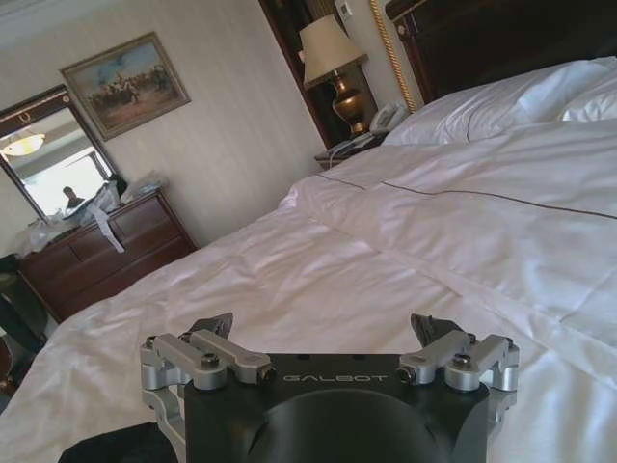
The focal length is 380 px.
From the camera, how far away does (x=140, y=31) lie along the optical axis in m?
3.103

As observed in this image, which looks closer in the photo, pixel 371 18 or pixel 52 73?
pixel 371 18

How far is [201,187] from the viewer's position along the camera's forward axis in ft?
11.413

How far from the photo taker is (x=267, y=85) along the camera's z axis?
138.61 inches

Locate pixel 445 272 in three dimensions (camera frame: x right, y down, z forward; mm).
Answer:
(228, 62, 607)

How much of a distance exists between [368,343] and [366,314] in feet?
0.253

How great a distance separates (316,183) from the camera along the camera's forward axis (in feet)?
4.745

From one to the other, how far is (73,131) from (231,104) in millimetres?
1322

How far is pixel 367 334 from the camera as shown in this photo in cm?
59.8

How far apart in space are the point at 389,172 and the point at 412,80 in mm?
1200

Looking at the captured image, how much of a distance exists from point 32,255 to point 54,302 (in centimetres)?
38.7

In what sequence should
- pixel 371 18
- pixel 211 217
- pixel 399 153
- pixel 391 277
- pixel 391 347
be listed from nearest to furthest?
1. pixel 391 347
2. pixel 391 277
3. pixel 399 153
4. pixel 371 18
5. pixel 211 217

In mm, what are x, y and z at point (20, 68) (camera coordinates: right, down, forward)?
(-2185, -1283, 2882)

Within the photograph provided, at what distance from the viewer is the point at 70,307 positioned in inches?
112.25

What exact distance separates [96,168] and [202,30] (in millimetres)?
1495

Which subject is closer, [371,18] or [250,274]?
[250,274]

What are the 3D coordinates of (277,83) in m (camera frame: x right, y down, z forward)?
(-0.256, -1.422, 3.544)

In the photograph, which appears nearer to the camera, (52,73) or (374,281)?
(374,281)

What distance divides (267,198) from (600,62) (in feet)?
9.285

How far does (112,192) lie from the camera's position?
2.863 m

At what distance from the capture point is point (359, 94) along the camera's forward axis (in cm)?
239.4

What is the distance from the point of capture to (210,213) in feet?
11.636

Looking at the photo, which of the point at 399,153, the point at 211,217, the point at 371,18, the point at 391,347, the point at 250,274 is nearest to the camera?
the point at 391,347
